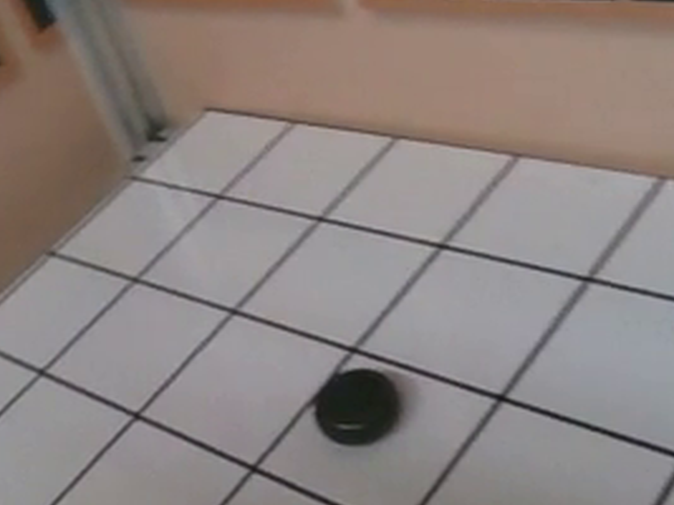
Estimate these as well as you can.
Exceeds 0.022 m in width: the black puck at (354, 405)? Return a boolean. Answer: True
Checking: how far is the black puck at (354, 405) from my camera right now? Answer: 553 mm
